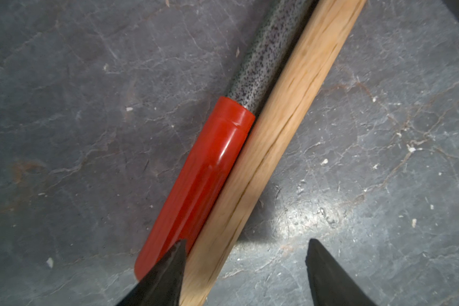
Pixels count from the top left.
Q1. Given the wrist camera frame, should the end effector be moved up or down to point directly at the red grip seen at [210, 169]?
a. down
b. up
A1. b

Q2. Would moving the gripper 3 inches in its pointing direction leave it still before the longer wooden-handled hoe seen at [292, 108]?
a. No
b. Yes
A2. a

Q3. Q: in the gripper frame, how should the end effector translate to align with the longer wooden-handled hoe seen at [292, 108]?
a. 1.1 inches left, then 2.5 inches up
b. 1.1 inches right, then 2.5 inches down
c. 1.1 inches right, then 2.5 inches up
d. 1.1 inches left, then 2.5 inches down
A3. c

Q4. If the gripper were to line up with the red grip seen at [210, 169], would it shift left or right?
a. right
b. left
A4. b

Q5. please estimate depth for the red grip seen at [210, 169]
a. 7.2 inches
b. 2.1 inches
c. 3.9 inches
d. 13.4 inches
A5. c

